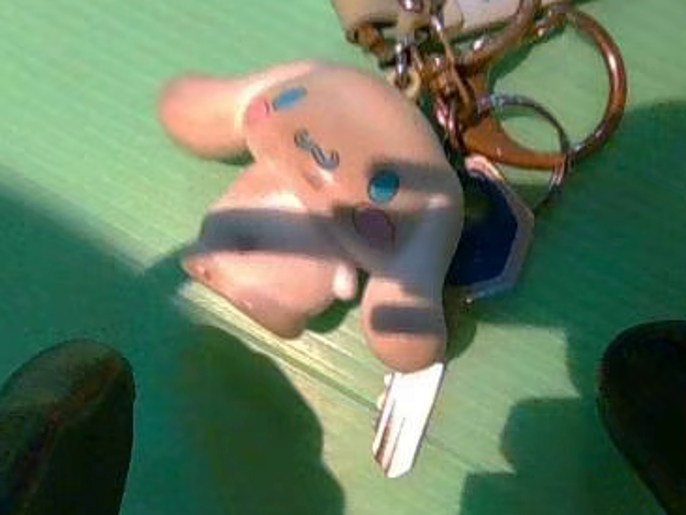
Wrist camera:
Does the pink plush charm located at column 323, row 193 or the spot at pixel column 180, row 36 sit farther from the camera?
The spot at pixel column 180, row 36 is the farther one.
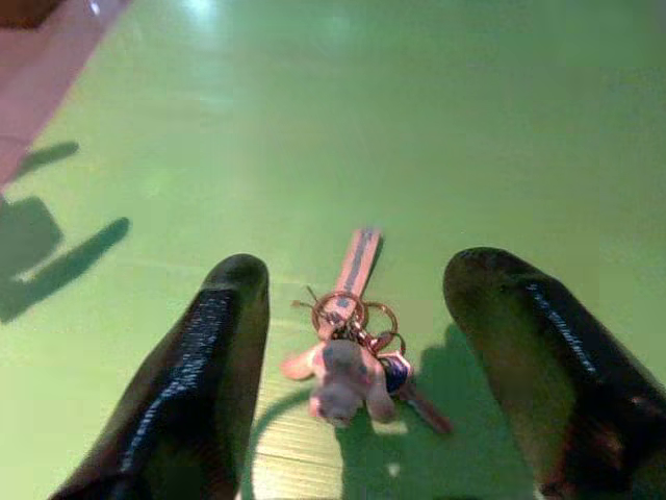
Does the keys located at column 354, row 358 or the spot at pixel column 88, row 254 sit farther from the camera?
The spot at pixel column 88, row 254 is the farther one.
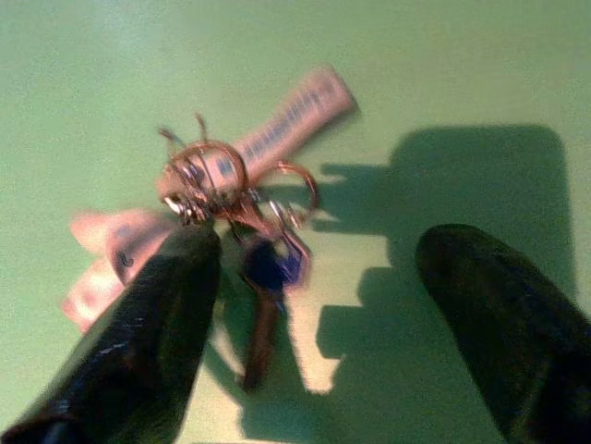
Does the spot at pixel column 271, row 386 or the spot at pixel column 140, row 291 sit farther from the camera?
The spot at pixel column 271, row 386 is the farther one.
